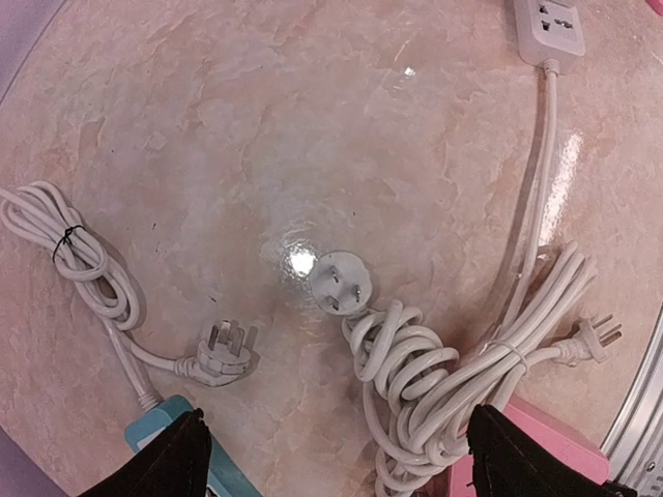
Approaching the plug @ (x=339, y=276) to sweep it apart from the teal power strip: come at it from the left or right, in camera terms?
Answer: left
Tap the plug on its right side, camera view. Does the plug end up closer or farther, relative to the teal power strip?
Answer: closer
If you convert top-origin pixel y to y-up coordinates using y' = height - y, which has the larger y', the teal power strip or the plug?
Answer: the plug
